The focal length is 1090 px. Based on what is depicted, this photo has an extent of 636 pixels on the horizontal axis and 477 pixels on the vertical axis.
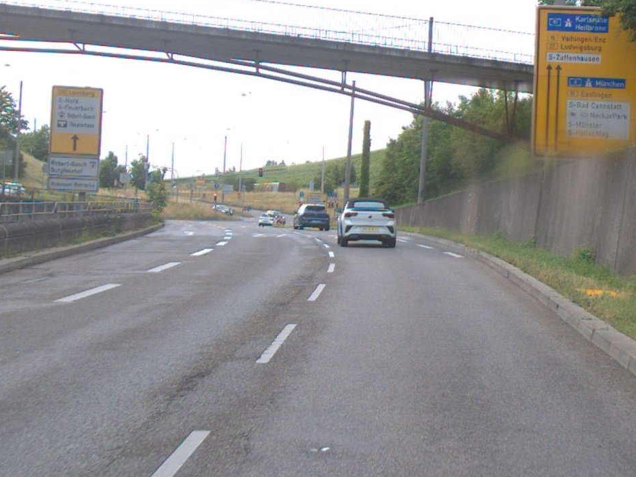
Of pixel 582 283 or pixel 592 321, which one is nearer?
pixel 592 321

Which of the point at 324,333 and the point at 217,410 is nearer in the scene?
the point at 217,410

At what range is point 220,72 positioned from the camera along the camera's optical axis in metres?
45.1

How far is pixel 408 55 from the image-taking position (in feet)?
138

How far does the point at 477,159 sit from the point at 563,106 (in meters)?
25.8

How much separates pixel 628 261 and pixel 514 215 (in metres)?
16.3

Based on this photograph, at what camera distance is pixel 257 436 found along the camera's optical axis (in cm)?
708

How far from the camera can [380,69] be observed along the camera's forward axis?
4460 centimetres

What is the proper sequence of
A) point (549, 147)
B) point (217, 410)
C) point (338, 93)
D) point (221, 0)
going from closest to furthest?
point (217, 410) → point (549, 147) → point (221, 0) → point (338, 93)

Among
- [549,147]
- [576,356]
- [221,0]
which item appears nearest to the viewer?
[576,356]

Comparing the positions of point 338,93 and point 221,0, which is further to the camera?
point 338,93

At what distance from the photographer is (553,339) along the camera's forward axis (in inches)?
476

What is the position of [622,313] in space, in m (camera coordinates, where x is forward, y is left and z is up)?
(12.51, -3.54, -0.84)

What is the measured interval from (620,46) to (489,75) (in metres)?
16.1

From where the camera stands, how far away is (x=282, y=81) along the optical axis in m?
45.0

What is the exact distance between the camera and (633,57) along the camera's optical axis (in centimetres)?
2663

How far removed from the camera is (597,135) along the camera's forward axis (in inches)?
1052

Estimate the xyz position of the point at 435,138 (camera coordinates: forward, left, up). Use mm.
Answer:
(63912, -6922, 5602)

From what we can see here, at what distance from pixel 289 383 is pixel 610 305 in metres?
5.50

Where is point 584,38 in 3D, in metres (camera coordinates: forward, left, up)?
(26.77, -6.68, 4.76)

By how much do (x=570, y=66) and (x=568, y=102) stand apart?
35.0 inches

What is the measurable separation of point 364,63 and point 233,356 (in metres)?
32.9

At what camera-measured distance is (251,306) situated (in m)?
15.6
